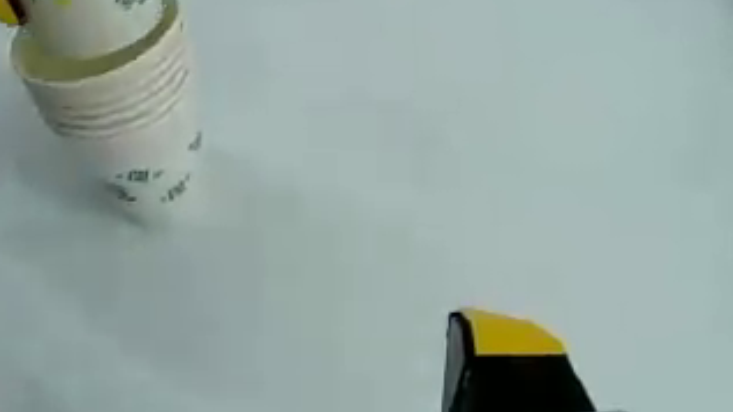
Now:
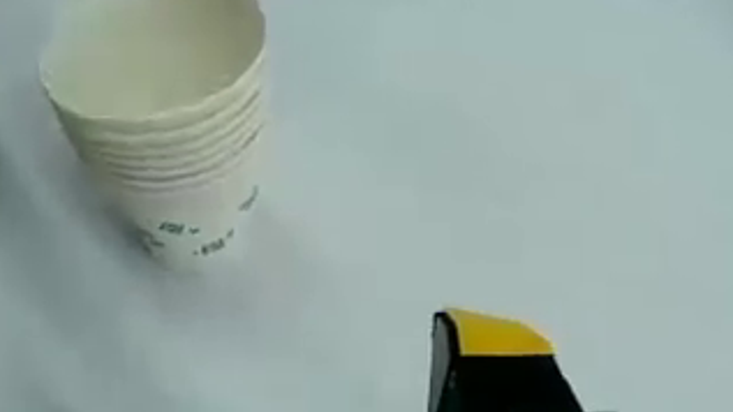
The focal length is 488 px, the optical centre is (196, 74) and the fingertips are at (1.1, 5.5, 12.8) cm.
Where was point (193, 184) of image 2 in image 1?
[146, 122]
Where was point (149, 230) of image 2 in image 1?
[117, 183]
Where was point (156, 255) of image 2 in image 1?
[125, 209]
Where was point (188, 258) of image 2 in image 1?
[156, 204]
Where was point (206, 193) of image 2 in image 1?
[160, 130]
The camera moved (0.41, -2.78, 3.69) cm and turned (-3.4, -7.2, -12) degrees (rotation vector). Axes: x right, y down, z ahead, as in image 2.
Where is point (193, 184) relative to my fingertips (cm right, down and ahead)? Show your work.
In image 1: (146, 122)
Lens distortion: small
Without the rotation = (146, 122) rotated by (3.4, 7.2, 12) degrees = (201, 88)
Shift in y = 88 - 184 = -96 px
Pixels from centre = 88 - 74 = 14 px
Depth = (focal length * move down - pixels from centre * move ahead) / shift = (488 * (-2.78) - 14 * 3.69) / (-96) = (-1356.64 - 51.66) / (-96) = -1408.3 / (-96) = 14.7 cm
Right of the camera = (x - centre x) * depth / focal length = (193 - 196) * 14.7 / 488 = -0.1 cm
Down from the camera = (y - centre y) * depth / focal length = (184 - 74) * 14.7 / 488 = 3.3 cm
Offset = (right, down, depth) - fingertips = (-0.1, 3.3, 14.7) - (1.1, 5.5, 12.8) = (-1.2, -2.2, 1.9) cm
If I closed now, would that point be between the fingertips? no
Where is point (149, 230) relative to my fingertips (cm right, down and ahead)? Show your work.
In image 1: (117, 183)
Lens distortion: small
Without the rotation = (117, 183) rotated by (3.4, 7.2, 12) degrees = (162, 140)
Shift in y = 140 - 230 = -90 px
Pixels from centre = 140 - 74 = 66 px
Depth = (focal length * move down - pixels from centre * move ahead) / shift = (488 * (-2.78) - 66 * 3.69) / (-90) = (-1356.64 - 243.54) / (-90) = -1600.18 / (-90) = 17.8 cm
Right of the camera ~ -1.8 cm
Down from the camera ~ 5.9 cm
Offset = (right, down, depth) - fingertips = (-1.8, 5.9, 17.8) - (1.1, 5.5, 12.8) = (-2.9, 0.4, 5.0) cm
If I closed now, would that point be between the fingertips? no
